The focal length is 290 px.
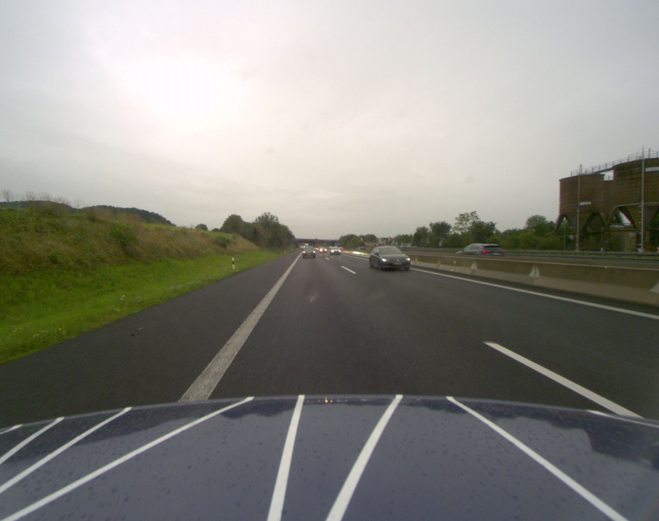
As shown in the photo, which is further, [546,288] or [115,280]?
[115,280]

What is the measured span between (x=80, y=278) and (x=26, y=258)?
1.65 m

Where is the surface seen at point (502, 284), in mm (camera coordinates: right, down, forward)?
(6395, 884, 11645)

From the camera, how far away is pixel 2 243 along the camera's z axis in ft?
27.7

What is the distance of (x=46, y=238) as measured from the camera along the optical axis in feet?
34.1

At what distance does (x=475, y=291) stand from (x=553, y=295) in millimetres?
1968

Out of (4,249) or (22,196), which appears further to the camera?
(22,196)

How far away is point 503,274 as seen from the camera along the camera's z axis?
12.0 metres

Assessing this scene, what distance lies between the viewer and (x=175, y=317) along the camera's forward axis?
6969 millimetres

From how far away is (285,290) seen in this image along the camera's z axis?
11.2 meters

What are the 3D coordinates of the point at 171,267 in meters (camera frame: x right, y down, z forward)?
(-9.31, 0.44, 16.08)

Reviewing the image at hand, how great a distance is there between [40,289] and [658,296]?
16.0m

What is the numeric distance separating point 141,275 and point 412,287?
475 inches

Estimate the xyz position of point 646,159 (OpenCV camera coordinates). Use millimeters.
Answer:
(48779, -15787, 49620)

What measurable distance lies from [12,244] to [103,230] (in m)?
5.70

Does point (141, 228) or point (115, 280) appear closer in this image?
point (115, 280)

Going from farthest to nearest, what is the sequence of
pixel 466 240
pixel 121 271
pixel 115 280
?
pixel 466 240 → pixel 121 271 → pixel 115 280

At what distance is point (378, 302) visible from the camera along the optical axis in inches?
334

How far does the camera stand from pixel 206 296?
390 inches

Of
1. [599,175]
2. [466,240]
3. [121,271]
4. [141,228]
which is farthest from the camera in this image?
[466,240]

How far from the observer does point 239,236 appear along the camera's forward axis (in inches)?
1954

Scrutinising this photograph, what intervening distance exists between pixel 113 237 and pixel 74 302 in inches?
276

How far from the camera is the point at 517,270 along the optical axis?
11.4 metres
